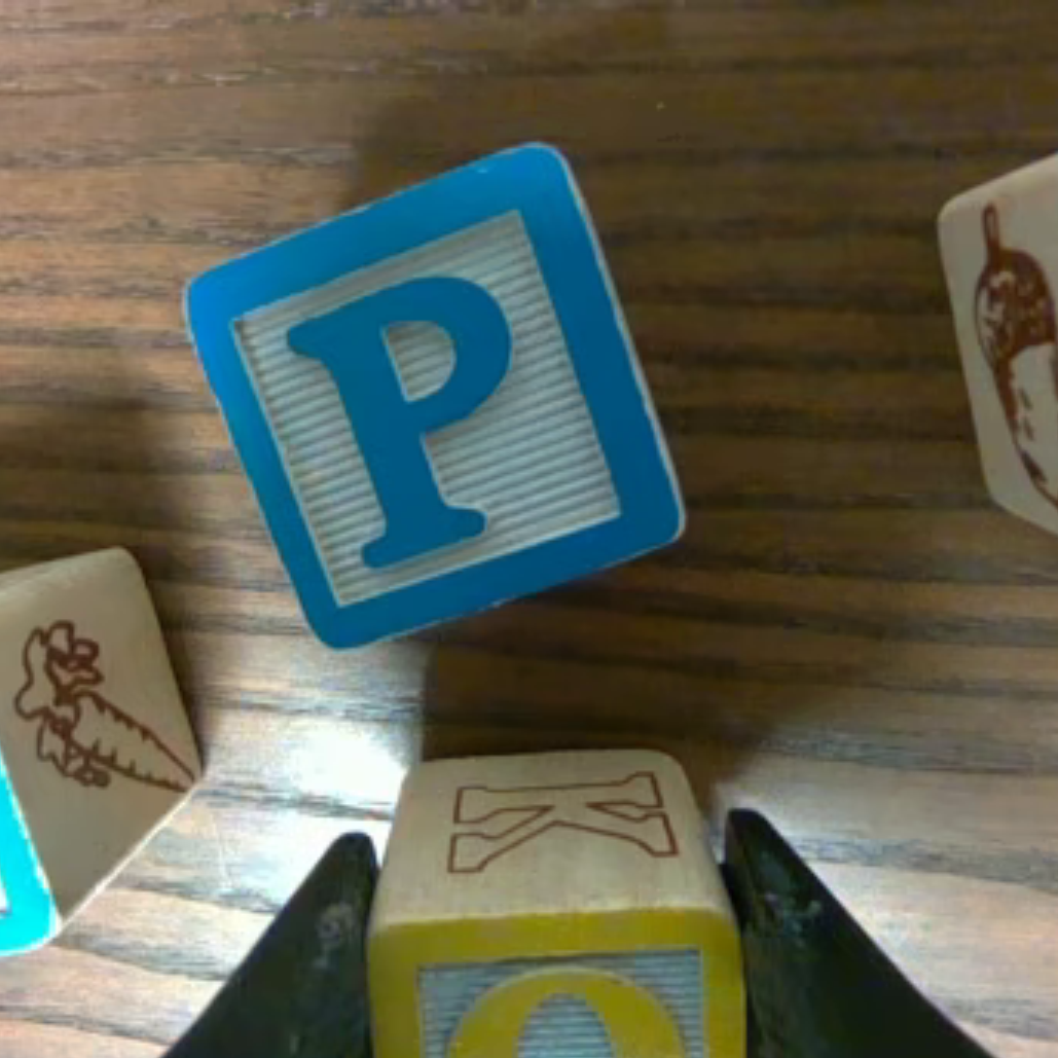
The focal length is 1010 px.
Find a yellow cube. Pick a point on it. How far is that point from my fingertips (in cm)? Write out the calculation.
Where the fingertips would meet: at (524, 918), depth ≈ 9.5 cm
Yellow cube: at (553, 957), depth ≈ 7.7 cm
Ahead = object depth − fingertip depth = 7.7 − 9.5 = -1.8 cm
Right of the fingertips ≈ 0.2 cm
Down from the fingertips ≈ -0.4 cm
Straight-line distance = √(ahead² + right² + down²) = √((-1.8)² + 0.2² + (-0.4)²) = 1.9 cm
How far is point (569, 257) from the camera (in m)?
0.068
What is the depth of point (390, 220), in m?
0.069
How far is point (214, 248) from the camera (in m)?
0.102
